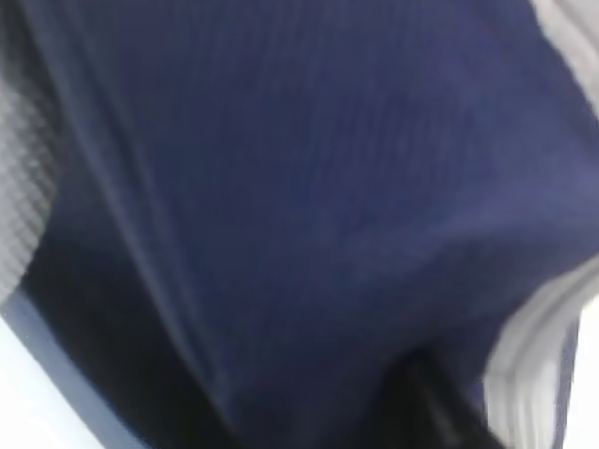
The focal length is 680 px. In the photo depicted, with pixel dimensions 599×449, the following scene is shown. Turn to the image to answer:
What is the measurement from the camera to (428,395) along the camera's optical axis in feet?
0.322

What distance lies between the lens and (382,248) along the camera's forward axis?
0.105 metres

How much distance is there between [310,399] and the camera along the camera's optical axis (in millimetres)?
106

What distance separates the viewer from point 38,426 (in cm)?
25.7

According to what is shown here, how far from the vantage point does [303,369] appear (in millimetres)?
105

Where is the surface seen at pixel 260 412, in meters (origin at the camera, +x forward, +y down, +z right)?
(0.095, 0.026, -0.005)

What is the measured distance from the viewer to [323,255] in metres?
0.103

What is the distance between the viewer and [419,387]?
0.333ft

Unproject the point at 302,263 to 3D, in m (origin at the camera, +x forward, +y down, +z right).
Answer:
(0.103, 0.006, 0.000)

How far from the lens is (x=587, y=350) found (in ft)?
1.052

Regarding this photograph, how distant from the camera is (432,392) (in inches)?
3.90
